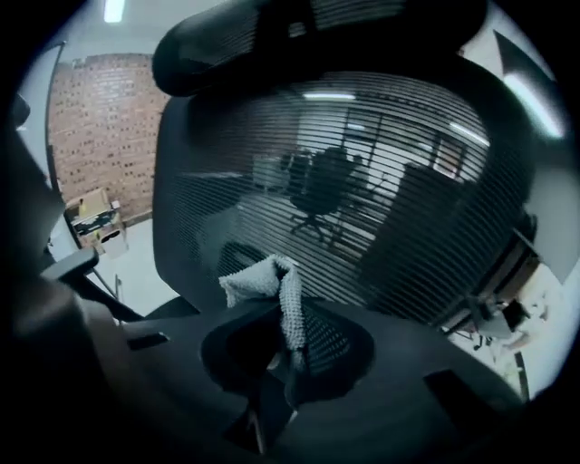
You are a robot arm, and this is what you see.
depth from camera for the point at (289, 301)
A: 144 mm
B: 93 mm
B

